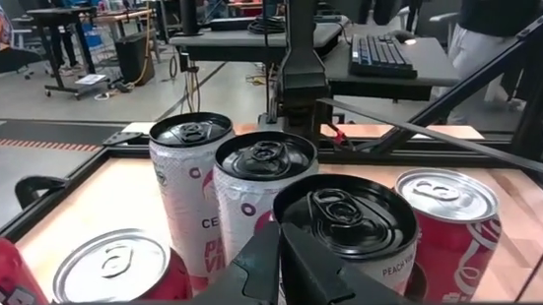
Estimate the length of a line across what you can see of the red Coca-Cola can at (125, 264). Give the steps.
True size ≈ 5.8 cm
Opposite edges: (59, 267), (183, 263)
Size in pixels = √((183 - 59)² + (267 - 263)²) = 124 px
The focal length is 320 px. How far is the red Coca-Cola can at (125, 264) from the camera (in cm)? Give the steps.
Depth = focal length · true size / size in pixels = 320 · 5.8 / 124 = 15.0 cm
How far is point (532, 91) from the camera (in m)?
0.460
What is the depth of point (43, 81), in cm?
444.2
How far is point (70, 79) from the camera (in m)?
4.033
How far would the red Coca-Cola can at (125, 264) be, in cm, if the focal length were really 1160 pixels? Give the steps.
Depth = focal length · true size / size in pixels = 1160 · 5.8 / 124 = 54.3 cm
